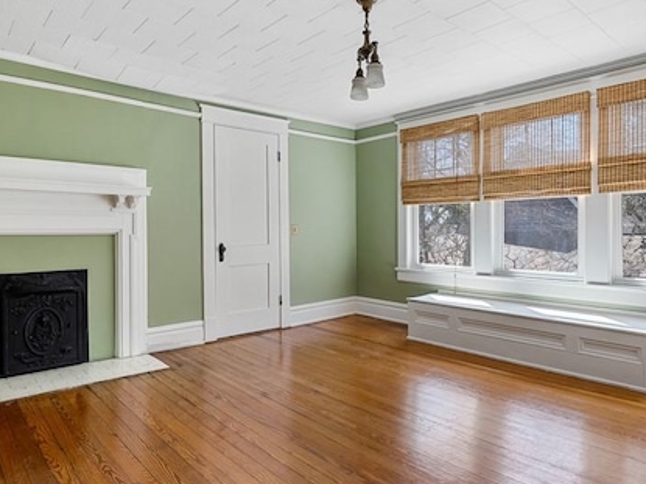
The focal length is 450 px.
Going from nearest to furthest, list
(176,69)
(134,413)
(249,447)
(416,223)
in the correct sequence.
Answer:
1. (249,447)
2. (134,413)
3. (176,69)
4. (416,223)

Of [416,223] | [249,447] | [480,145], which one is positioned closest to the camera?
[249,447]

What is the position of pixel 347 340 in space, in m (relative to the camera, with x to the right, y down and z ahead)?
(0.27, 1.02, 4.71)

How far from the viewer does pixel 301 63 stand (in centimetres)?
366

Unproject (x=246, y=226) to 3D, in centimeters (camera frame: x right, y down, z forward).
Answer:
(-83, -18, 501)

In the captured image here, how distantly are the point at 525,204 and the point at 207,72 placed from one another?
10.6ft

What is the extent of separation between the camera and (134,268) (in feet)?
13.7

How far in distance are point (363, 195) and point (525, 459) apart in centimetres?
408

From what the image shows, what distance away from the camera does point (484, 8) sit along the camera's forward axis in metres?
2.72

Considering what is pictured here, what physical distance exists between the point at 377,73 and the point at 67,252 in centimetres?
299

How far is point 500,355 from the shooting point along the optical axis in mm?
3902

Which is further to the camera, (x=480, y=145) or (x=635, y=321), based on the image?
(x=480, y=145)

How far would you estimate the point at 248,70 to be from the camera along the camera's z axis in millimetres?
3866

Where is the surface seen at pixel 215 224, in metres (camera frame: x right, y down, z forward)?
(-1.11, -0.18, 4.76)

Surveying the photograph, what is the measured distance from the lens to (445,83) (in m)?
4.17

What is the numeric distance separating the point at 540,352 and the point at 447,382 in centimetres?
88

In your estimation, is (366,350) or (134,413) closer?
(134,413)

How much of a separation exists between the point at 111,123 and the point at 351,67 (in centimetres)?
221

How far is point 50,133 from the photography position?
12.5ft

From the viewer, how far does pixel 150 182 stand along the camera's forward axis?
4.34m

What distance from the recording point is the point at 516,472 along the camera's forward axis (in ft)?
7.05

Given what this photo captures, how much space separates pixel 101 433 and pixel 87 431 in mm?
91

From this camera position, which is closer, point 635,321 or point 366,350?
point 635,321
